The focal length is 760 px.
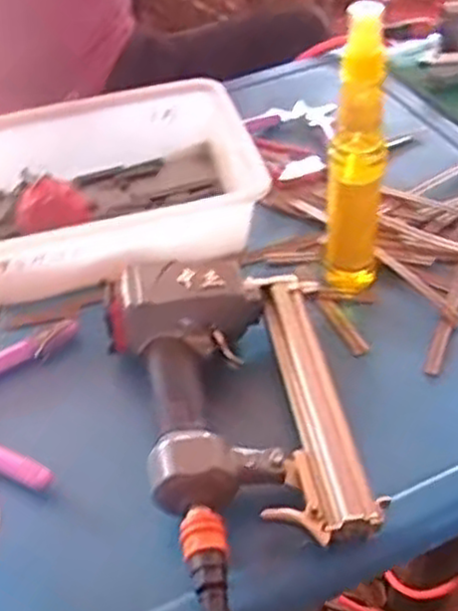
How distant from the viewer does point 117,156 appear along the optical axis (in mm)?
752

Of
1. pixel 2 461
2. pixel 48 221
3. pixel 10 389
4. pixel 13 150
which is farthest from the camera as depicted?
pixel 13 150

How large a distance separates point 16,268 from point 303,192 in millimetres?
278

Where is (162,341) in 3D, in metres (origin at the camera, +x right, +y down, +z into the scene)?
(-0.047, 0.026, 0.539)

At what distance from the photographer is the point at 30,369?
587mm

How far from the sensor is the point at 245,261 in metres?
0.672

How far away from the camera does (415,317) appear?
1.970 ft

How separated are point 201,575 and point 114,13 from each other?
0.847 m

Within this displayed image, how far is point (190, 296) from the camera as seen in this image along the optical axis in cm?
55.1

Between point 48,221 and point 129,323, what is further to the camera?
point 48,221

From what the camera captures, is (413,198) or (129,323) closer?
(129,323)

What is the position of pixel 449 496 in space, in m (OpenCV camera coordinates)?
(0.144, 0.124, 0.493)

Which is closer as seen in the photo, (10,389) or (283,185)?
(10,389)

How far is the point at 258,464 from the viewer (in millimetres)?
479

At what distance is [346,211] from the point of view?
0.586 m

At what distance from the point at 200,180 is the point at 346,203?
0.211 m

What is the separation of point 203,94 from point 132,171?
10.4 cm

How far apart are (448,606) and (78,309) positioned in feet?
1.865

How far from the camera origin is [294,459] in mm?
493

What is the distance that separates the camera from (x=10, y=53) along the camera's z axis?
1043 millimetres

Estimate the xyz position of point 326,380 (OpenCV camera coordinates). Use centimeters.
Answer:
(6.8, 5.2, 52.4)

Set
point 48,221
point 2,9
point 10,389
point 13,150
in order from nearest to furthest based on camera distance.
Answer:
point 10,389, point 48,221, point 13,150, point 2,9

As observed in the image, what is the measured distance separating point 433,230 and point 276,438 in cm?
24.3
